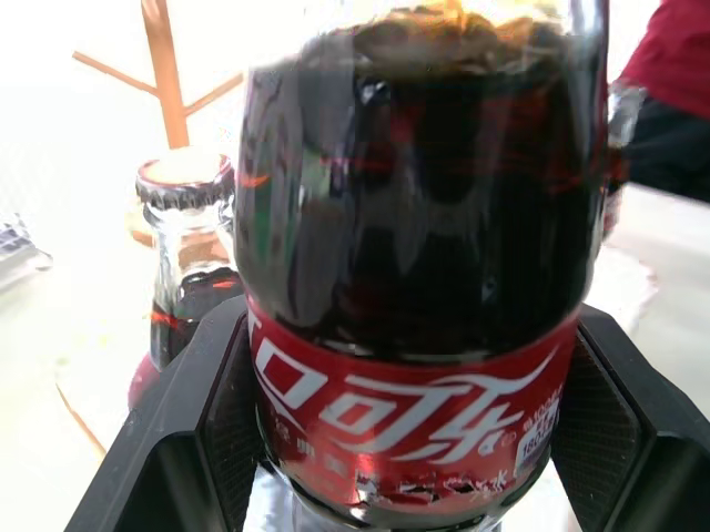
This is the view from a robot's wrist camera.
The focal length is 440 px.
[INFO] depth separation the surface at 524,430 to the surface at 36,289: 30.7 cm
[INFO] the surface at 560,408 depth value: 7.5 cm
[INFO] depth reading for the surface at 531,452: 6.6 cm
